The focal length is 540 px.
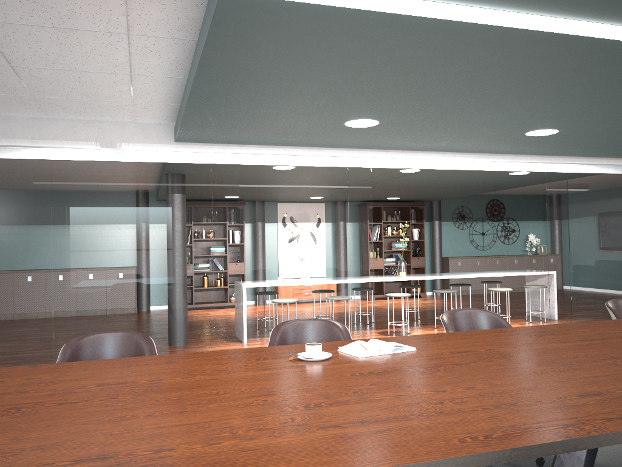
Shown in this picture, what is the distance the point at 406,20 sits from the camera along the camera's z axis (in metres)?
2.12

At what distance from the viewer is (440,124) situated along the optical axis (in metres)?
4.03

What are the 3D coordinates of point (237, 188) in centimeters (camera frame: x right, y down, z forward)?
(-65, -39, 474)

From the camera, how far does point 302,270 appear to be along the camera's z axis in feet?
16.1

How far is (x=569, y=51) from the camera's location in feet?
8.22

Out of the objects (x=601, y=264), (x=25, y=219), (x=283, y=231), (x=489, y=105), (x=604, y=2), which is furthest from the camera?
(x=601, y=264)

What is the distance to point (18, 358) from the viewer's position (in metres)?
4.20

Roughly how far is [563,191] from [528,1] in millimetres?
4313

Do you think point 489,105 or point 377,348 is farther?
point 489,105

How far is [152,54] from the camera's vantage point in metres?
2.88

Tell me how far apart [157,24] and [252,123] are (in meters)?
1.41

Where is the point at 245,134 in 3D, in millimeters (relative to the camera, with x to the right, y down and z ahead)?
(-518, -776, 4234)

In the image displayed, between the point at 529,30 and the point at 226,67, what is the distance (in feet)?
4.52

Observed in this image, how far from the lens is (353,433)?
1291 millimetres

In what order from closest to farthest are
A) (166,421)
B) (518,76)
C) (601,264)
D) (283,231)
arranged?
1. (166,421)
2. (518,76)
3. (283,231)
4. (601,264)

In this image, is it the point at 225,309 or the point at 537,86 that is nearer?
the point at 537,86

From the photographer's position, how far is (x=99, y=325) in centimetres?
438

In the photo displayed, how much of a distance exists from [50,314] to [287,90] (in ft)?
8.86

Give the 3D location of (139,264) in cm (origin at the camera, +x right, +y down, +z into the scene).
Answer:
(-143, 26, 448)

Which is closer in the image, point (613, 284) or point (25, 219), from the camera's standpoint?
point (25, 219)

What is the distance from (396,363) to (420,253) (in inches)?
377

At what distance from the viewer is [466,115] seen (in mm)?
3735

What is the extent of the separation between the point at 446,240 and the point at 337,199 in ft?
24.7
